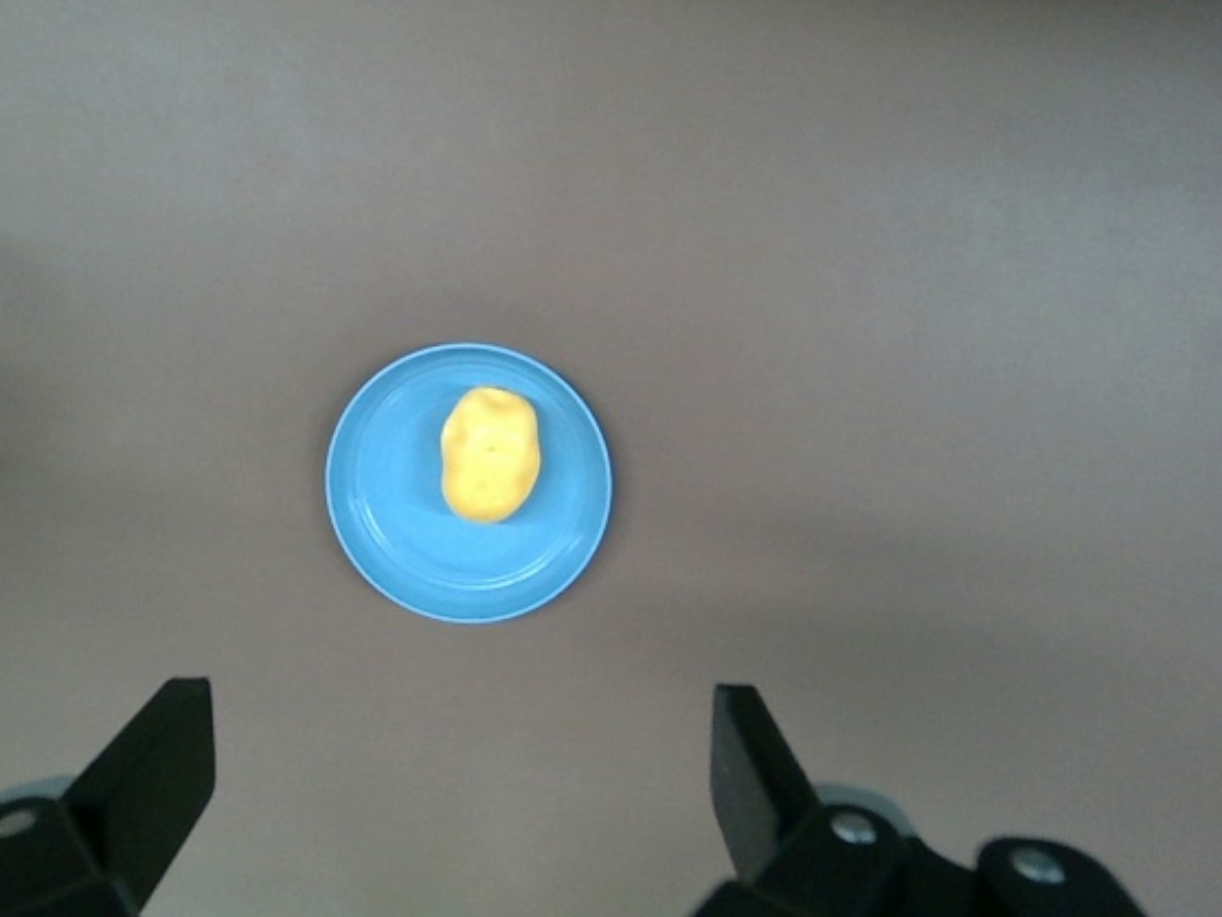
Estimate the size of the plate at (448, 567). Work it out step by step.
Actual size ≈ 19.9 cm
Edge pixels: (327, 483), (611, 483)
Size in the image = 611 - 327 = 284 px
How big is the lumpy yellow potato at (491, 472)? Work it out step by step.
Actual size ≈ 8.9 cm
Edge pixels: (491, 387), (491, 521)
Size in the image = 521 - 387 = 134 px
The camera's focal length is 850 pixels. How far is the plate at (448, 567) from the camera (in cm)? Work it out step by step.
Distance = focal length · actual size / size in the image = 850 · 19.9 / 284 = 59.6 cm
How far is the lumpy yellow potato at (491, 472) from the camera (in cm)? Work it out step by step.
Distance = focal length · actual size / size in the image = 850 · 8.9 / 134 = 56.5 cm
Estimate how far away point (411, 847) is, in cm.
65.5
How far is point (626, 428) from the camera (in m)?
0.604
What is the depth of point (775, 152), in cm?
57.5
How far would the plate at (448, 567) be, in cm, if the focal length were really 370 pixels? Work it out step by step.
Distance = focal length · actual size / size in the image = 370 · 19.9 / 284 = 25.9 cm
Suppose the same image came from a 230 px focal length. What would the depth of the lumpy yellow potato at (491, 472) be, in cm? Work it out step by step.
Distance = focal length · actual size / size in the image = 230 · 8.9 / 134 = 15.3 cm
